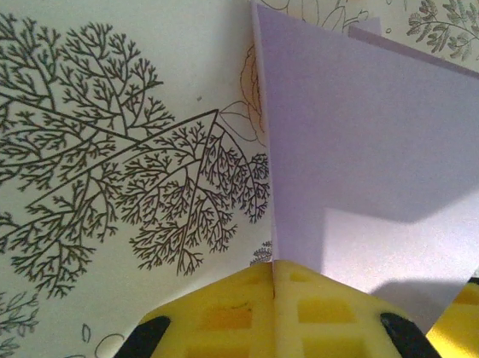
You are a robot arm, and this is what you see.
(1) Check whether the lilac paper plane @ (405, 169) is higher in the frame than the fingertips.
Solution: Yes.
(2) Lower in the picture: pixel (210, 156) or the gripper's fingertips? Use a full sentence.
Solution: The gripper's fingertips are lower in the picture.
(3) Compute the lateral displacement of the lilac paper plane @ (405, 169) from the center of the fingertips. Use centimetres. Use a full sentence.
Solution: Measured left/right from the fingertips, the lilac paper plane @ (405, 169) sits 4.8 centimetres to the right.
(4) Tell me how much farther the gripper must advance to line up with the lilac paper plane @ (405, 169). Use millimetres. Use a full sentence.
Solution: Along where the gripper points, the separation between its tips and the lilac paper plane @ (405, 169) is 37 millimetres.
